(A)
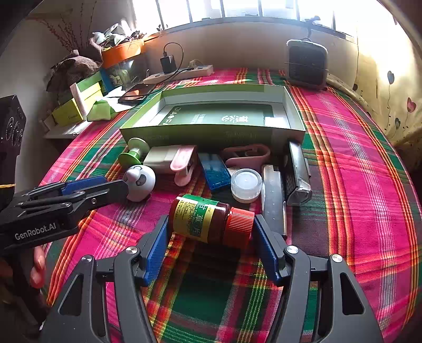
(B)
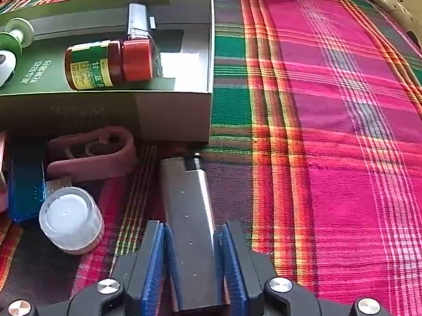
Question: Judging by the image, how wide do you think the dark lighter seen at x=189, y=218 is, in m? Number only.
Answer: 0.018

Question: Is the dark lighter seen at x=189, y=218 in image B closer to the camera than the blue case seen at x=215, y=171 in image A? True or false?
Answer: true

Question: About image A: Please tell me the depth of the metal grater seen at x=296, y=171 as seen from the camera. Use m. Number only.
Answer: 0.122

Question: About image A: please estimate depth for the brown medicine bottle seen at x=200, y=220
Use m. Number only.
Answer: 0.102

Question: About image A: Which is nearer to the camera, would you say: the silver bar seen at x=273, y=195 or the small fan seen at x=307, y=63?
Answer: silver bar

